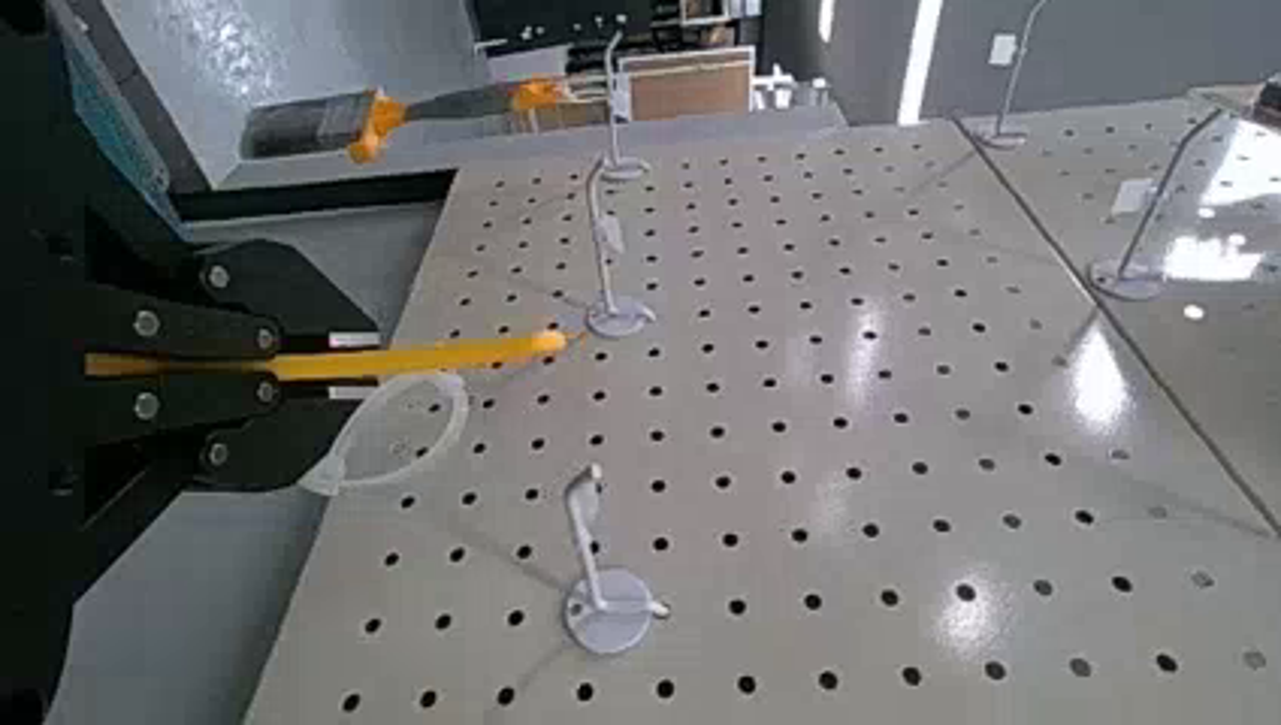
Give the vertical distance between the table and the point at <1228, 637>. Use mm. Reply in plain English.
The point at <1228, 637> is 0 millimetres above the table.
